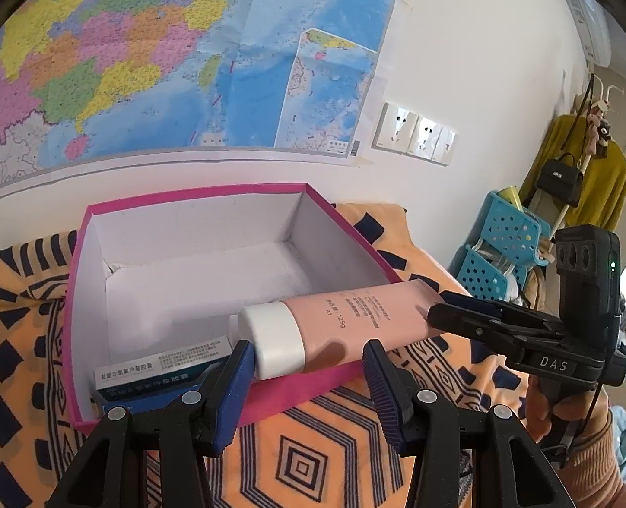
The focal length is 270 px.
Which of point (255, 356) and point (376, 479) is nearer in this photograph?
point (255, 356)

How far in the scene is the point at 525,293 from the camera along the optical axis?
828 millimetres

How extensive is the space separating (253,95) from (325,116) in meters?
0.110

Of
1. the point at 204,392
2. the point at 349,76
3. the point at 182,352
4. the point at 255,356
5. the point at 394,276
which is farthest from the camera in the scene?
the point at 349,76

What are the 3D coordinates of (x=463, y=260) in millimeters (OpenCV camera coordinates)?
(536, 15, 842)

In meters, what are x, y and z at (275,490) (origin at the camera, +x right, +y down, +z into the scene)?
(-0.029, 0.186, 0.147)

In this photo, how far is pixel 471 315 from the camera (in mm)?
151

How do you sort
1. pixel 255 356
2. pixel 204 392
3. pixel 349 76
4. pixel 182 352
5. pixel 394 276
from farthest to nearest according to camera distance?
pixel 349 76, pixel 394 276, pixel 182 352, pixel 255 356, pixel 204 392

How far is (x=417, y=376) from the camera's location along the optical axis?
27.0 cm

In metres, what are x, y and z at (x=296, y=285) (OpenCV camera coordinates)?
(-0.022, 0.041, 0.340)

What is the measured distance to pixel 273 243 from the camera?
0.389 meters

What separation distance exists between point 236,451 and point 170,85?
0.371m

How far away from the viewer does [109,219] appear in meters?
0.229

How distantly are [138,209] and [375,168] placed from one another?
0.376 metres

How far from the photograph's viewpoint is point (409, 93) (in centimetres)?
37.2

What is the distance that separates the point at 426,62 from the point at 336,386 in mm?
505

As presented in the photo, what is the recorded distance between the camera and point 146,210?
25.2cm

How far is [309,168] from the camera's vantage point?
0.392 metres

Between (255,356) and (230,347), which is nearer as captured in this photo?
(255,356)

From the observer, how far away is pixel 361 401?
23.5 centimetres

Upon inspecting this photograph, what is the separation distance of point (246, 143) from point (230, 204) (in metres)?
0.085

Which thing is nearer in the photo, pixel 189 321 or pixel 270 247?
pixel 189 321

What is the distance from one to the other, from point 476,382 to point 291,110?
0.425 metres
